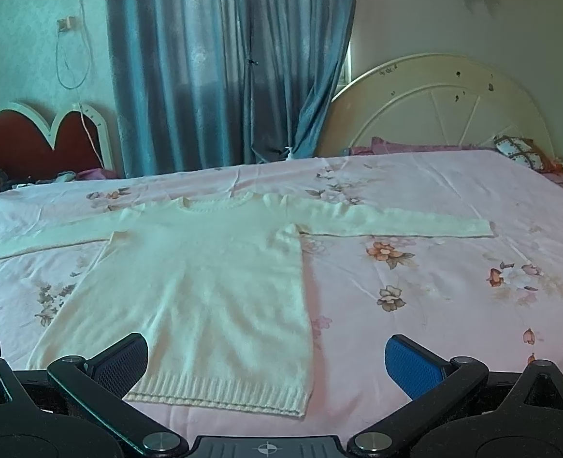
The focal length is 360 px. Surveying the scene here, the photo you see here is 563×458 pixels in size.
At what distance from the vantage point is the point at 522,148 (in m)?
2.020

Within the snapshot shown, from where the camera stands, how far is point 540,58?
1904mm

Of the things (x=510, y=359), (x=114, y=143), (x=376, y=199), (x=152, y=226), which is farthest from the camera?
(x=114, y=143)

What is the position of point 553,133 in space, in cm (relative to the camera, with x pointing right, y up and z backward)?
(213.9, 78.1, -215.6)

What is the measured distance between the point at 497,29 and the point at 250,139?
6.126 ft

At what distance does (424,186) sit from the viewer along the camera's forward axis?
842 millimetres

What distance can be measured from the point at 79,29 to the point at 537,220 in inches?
95.56

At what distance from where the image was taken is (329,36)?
1.844 meters

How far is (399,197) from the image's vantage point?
2.618ft

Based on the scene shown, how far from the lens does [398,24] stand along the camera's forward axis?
6.050 feet

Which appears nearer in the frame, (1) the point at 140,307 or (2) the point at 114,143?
(1) the point at 140,307

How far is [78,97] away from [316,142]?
1516 millimetres

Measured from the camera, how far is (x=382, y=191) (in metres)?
0.837

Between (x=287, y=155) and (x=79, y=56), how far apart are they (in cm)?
147.3

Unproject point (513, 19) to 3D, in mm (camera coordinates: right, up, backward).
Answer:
(1619, 1480, -1789)

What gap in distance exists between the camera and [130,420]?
0.061 metres

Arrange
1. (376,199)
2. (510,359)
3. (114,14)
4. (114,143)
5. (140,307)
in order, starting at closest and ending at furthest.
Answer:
(510,359) → (140,307) → (376,199) → (114,14) → (114,143)

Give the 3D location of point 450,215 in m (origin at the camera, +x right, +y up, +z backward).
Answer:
(0.355, 0.032, -0.698)

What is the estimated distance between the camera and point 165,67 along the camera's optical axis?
1.827 metres

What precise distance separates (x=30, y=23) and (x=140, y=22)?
86.3 centimetres

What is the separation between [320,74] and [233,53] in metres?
0.505

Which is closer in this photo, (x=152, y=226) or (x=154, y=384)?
(x=154, y=384)

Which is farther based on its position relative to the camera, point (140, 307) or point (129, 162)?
point (129, 162)
